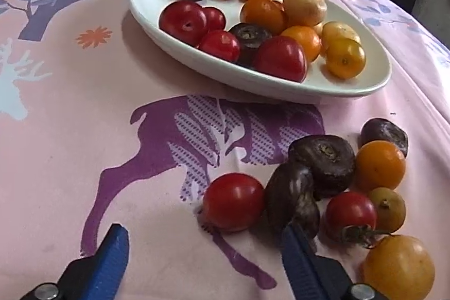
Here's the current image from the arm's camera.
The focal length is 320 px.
Operator: Cutting the photo along a vertical line between the dark brown fruit @ (377, 130) and the red tomato @ (234, 197), which half, right or left, would the dark brown fruit @ (377, 130) end up in?
Robot: right
Operator: Suppose another picture is butted against this photo's left edge. Is the dark brown fruit @ (377, 130) nearer that shared border than the opposite edge?
Robot: no
Operator: For a loop over y counting up from 0 in top-left-origin pixel coordinates, which is reached first, the dark brown fruit @ (377, 130) or the red tomato @ (234, 197)?
Robot: the dark brown fruit
